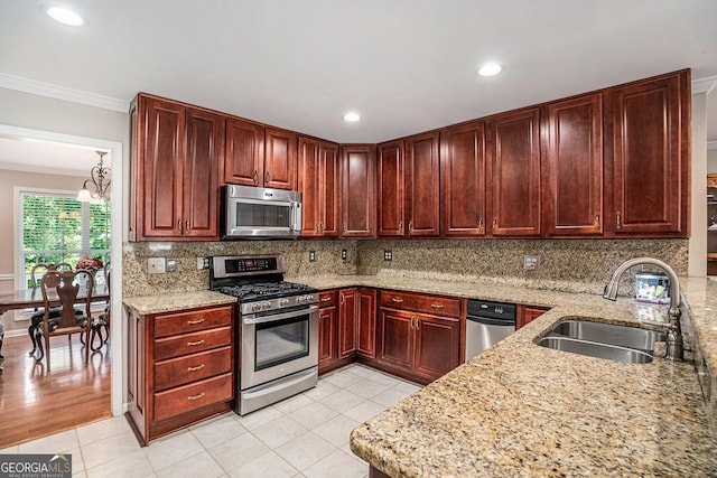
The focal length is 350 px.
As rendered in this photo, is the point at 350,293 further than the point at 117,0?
Yes

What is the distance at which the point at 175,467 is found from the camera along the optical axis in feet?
6.85

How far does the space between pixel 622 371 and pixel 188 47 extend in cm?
252

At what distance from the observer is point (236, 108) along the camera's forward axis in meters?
2.89

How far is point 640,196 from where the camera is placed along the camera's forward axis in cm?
235

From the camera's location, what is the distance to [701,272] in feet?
7.73

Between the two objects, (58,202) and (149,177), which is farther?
(58,202)

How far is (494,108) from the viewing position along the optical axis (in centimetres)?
290

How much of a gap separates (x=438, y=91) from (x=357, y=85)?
599 mm

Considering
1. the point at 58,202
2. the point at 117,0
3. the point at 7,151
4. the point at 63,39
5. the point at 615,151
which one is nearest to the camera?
the point at 117,0

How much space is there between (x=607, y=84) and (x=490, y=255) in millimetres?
1627

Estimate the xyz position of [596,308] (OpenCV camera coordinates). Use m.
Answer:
(1.49, 0.43, 2.19)

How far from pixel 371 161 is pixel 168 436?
3.09m

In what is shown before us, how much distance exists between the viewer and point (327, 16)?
170 centimetres

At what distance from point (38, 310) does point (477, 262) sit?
5816 mm

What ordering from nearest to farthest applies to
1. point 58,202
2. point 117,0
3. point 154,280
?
1. point 117,0
2. point 154,280
3. point 58,202

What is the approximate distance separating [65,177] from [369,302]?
5.58 meters

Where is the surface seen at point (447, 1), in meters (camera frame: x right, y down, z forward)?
(0.41, -1.08, 1.59)

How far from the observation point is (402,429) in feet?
2.56

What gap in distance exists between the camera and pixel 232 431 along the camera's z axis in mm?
2486

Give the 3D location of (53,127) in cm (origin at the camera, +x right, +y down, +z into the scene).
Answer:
(-218, -80, 250)

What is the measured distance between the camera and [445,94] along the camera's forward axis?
2.63 m

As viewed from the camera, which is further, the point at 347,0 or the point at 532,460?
the point at 347,0
